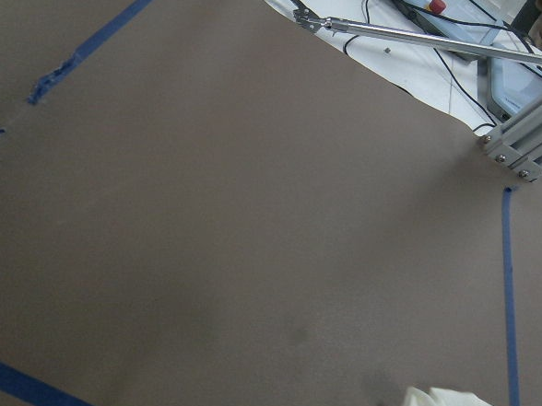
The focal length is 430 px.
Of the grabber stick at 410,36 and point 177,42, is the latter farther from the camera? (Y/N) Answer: N
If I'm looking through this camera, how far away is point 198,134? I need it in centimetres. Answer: 31.6 cm
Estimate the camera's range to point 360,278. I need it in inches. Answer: 12.2 in
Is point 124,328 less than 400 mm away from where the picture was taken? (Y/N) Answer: Y
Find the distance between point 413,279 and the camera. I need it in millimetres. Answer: 331 mm
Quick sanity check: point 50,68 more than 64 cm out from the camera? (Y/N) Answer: N
